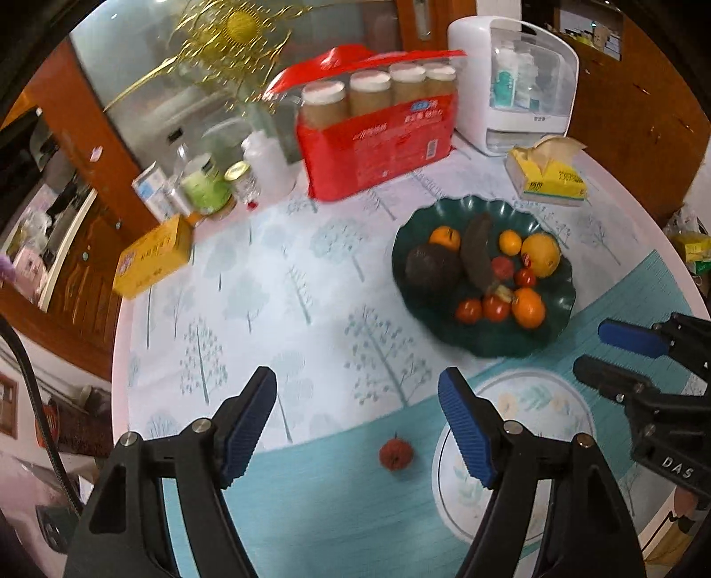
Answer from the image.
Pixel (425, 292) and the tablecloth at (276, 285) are 20 centimetres apart.
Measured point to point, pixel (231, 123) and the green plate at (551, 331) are 52 centimetres apart.
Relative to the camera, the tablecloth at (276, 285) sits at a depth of 36 centimetres.
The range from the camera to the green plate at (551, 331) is 25 centimetres.
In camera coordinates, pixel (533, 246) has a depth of 27 centimetres.
